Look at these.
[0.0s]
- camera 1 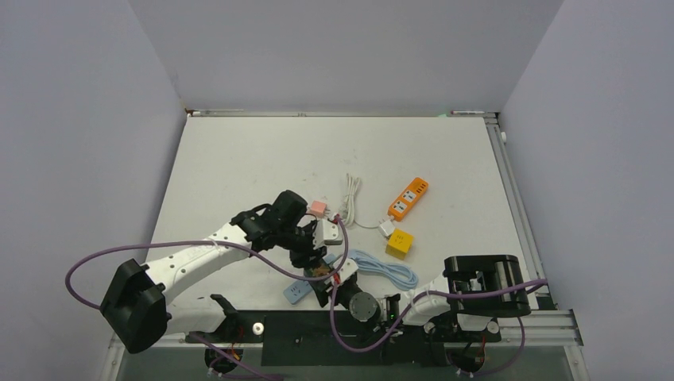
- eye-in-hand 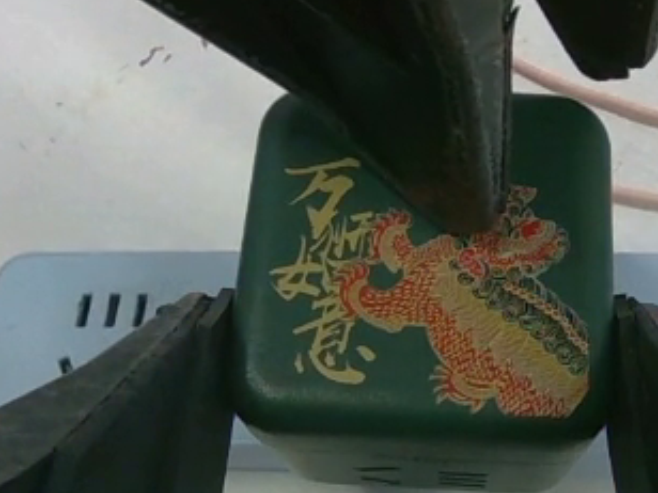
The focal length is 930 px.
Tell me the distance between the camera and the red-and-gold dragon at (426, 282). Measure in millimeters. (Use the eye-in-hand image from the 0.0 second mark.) 135
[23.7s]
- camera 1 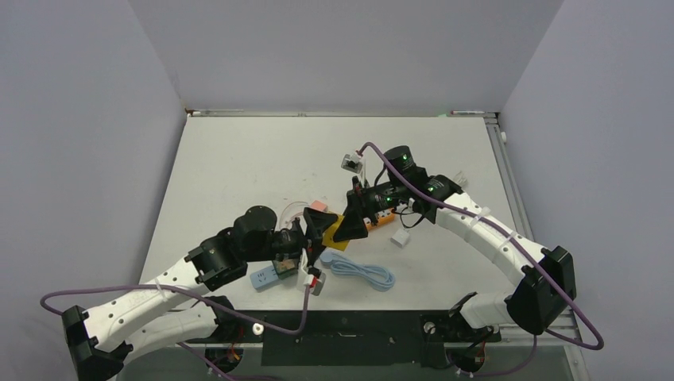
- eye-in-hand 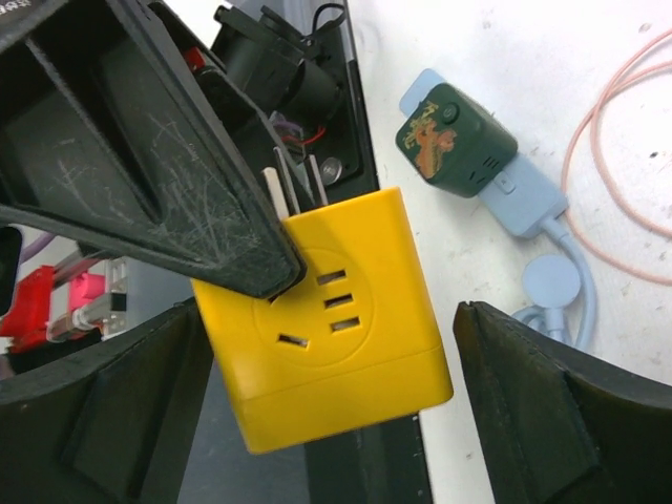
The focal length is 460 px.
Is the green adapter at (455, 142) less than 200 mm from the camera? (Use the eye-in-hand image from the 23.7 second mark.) no
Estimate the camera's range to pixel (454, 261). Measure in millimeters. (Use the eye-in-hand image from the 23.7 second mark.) 381
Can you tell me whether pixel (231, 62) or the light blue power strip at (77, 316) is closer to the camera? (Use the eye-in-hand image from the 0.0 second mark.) light blue power strip at (77, 316)
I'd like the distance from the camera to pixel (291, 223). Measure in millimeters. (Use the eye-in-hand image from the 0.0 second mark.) 142
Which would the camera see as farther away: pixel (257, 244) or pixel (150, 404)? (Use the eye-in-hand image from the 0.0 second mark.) pixel (257, 244)
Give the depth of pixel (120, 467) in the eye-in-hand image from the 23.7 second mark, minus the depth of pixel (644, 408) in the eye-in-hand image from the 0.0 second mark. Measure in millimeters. -28
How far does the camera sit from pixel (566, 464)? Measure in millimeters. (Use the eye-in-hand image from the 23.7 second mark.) 77
